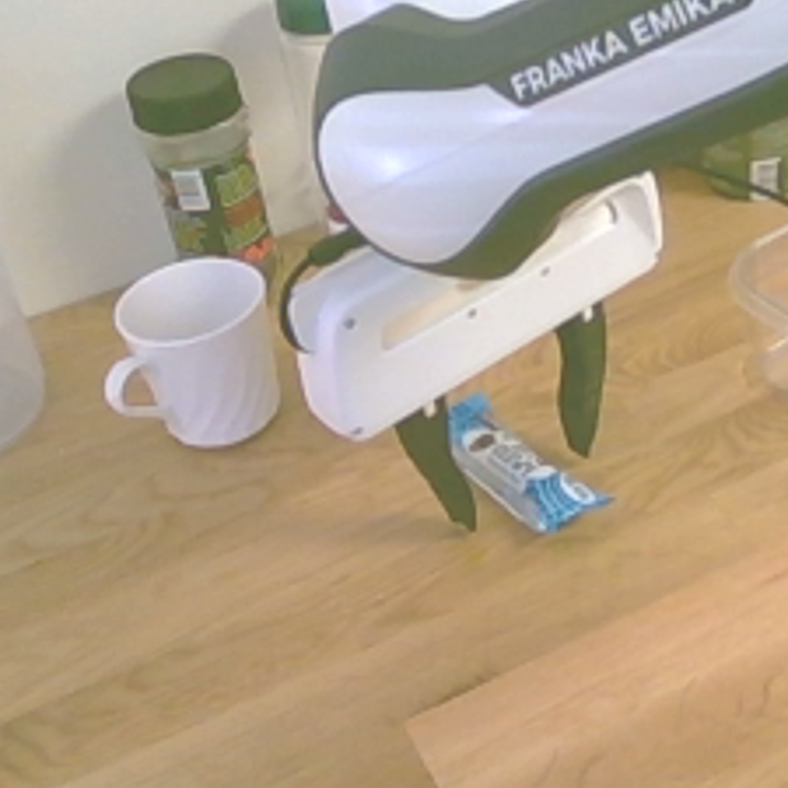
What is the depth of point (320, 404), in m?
0.617
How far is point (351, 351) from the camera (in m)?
0.600
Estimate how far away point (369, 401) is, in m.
0.617
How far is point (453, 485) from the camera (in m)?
0.685
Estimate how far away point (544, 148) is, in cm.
41.9
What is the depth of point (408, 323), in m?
0.618
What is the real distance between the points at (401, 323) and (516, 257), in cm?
17.0
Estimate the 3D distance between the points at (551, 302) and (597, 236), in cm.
4.0
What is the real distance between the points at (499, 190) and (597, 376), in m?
0.300
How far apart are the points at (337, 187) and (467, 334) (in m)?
0.184
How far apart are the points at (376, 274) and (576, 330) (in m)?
0.135
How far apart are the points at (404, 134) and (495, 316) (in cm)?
22.0
